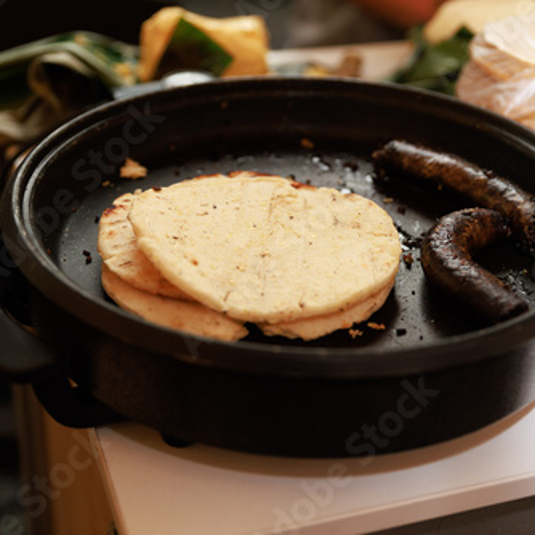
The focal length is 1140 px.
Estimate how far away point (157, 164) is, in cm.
88.5
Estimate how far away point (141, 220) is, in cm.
72.8
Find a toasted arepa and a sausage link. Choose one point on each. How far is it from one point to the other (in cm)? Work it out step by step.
Toasted arepa: at (266, 244), depth ≈ 74.8 cm
Sausage link: at (482, 194), depth ≈ 81.8 cm
Gap across the image ≈ 15.8 cm
Depth gap = 81.8 - 74.8 = 7.0 cm
Distance = sqrt(gap across the image^2 + depth gap^2) = sqrt(15.8^2 + 7.0^2) = 17.3 cm
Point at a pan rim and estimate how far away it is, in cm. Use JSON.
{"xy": [308, 356], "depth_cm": 61.0}
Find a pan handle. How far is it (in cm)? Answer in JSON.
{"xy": [2, 327], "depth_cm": 65.7}
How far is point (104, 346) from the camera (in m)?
0.639
